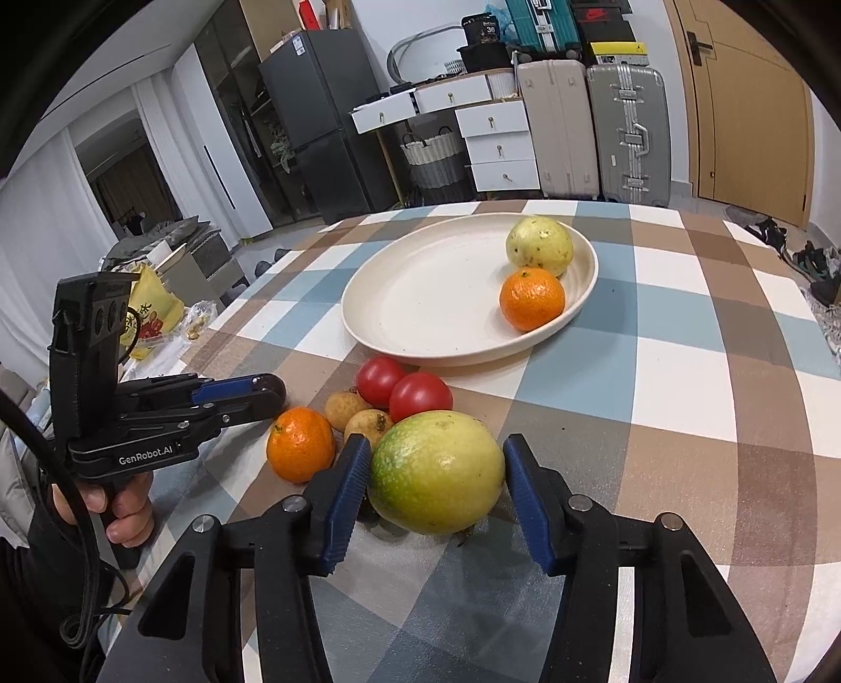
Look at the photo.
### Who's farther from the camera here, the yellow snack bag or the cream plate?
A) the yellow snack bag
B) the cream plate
A) the yellow snack bag

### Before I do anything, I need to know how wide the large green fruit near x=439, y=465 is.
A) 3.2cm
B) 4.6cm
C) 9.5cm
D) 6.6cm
B) 4.6cm

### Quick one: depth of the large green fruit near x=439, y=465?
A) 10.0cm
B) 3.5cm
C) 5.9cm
A) 10.0cm

